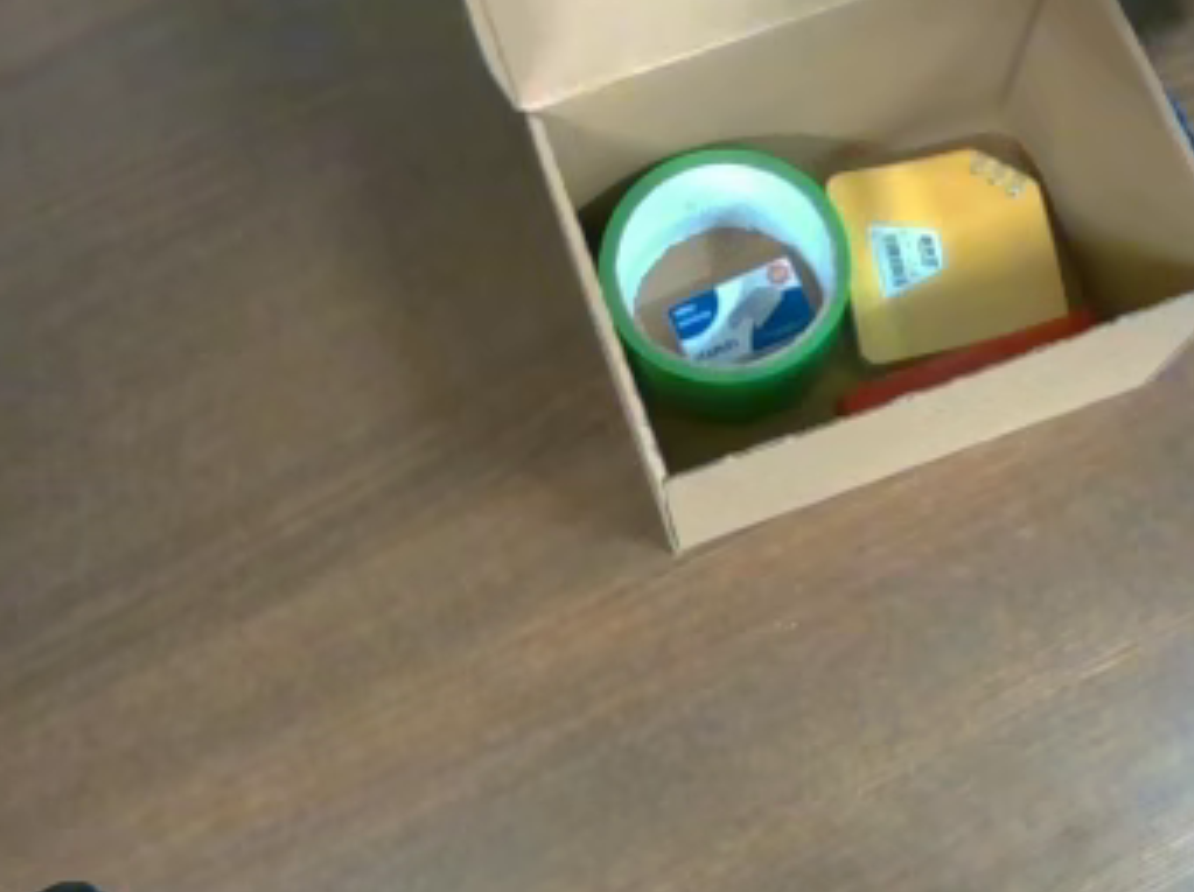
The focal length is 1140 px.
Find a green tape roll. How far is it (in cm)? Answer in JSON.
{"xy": [709, 190], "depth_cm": 42.5}
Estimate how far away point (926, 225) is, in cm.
43.5
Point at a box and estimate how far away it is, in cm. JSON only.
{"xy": [824, 33], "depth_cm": 37.6}
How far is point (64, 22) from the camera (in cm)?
49.7
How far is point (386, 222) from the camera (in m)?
0.467
